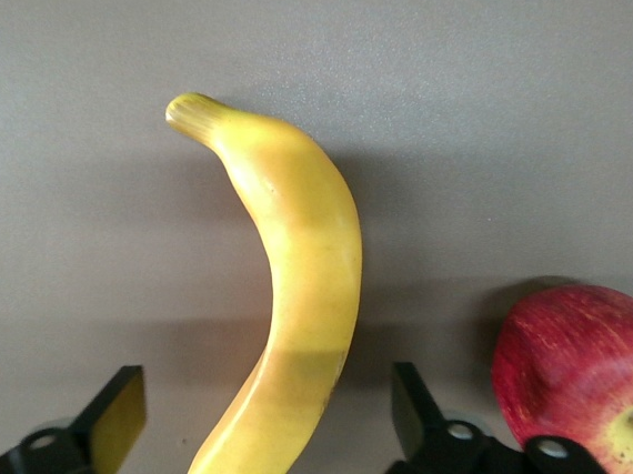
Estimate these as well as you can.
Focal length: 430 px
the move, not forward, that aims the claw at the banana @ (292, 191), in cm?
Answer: right: 0.9 centimetres, up: 7.0 centimetres
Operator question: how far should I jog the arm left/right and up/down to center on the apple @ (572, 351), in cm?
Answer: right: 9.7 centimetres, up: 2.1 centimetres
